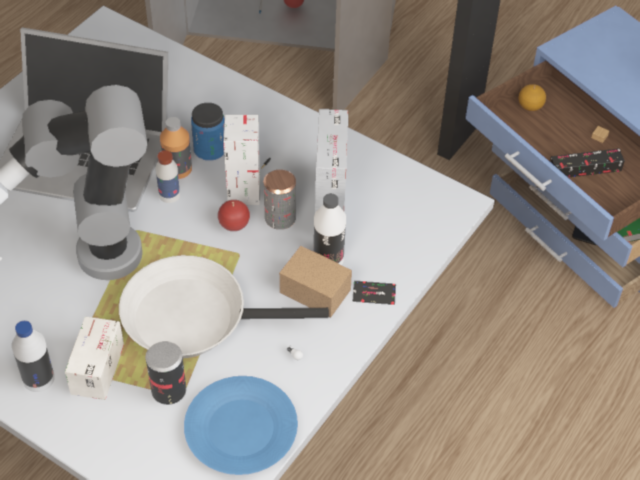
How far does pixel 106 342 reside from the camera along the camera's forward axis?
225.7 cm

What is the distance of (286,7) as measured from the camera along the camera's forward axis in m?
3.98

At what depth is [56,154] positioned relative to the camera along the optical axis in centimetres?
228.2

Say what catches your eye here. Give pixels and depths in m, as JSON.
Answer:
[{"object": "can", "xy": [280, 199], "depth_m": 2.460}, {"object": "box", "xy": [315, 280], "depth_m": 2.372}]

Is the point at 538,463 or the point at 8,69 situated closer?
the point at 538,463

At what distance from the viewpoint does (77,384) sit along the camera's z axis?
7.360 ft

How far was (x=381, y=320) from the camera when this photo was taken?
2.40 meters

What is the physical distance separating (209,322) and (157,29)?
4.595 ft

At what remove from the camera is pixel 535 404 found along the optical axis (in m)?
3.05

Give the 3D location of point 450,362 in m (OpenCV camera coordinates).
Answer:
(0.336, 0.315, 3.128)

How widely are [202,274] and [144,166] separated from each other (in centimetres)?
32.9

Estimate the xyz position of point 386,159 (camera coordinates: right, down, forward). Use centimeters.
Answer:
(14.6, -17.7, 267.2)

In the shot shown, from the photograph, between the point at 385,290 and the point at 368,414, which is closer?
the point at 385,290

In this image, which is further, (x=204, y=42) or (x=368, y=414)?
(x=204, y=42)

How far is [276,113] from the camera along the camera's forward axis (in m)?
2.75

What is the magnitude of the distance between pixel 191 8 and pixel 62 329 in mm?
1777

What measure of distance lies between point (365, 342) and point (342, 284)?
12.1 centimetres

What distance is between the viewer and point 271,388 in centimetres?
227.6
